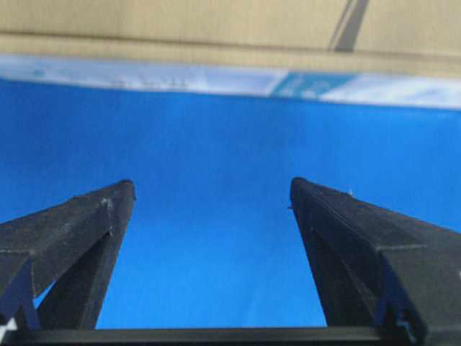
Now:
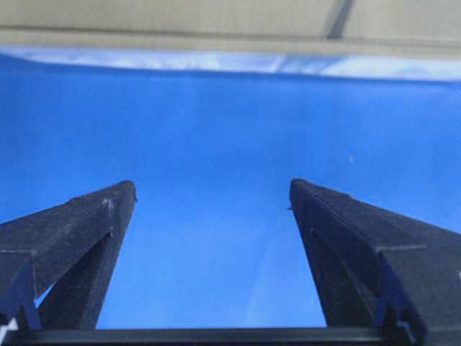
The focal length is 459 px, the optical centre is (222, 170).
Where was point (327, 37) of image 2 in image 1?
[335, 49]
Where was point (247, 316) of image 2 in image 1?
out of view
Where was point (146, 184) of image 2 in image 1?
hidden
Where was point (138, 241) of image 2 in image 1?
hidden
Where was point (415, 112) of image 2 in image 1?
[424, 141]
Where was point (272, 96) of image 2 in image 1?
[269, 120]
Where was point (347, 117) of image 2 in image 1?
[350, 144]
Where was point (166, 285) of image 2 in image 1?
hidden
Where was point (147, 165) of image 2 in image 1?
hidden
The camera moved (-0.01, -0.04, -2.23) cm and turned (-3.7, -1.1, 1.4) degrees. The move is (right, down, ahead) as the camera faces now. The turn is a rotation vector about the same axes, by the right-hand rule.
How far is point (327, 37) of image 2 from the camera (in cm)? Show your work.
Same point in image 1: (335, 49)
Lens distortion: small
With the camera's turn undone = (335, 49) rotated by (3.7, 1.1, -1.4) degrees = (343, 13)
Parallax in y = 13 - 37 = -24 px
Pixels from centre = 13 - 170 = -157 px
Depth = (focal length * move down - pixels from centre * move ahead) / parallax = (459 * (-0.04) - (-157) * (-2.23)) / (-24) = (-18.36 - 350.11) / (-24) = -368.47 / (-24) = 15.4 cm
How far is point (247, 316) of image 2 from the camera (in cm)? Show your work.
Same point in image 1: out of view, so can't triangulate
Depth ~ 25.2 cm
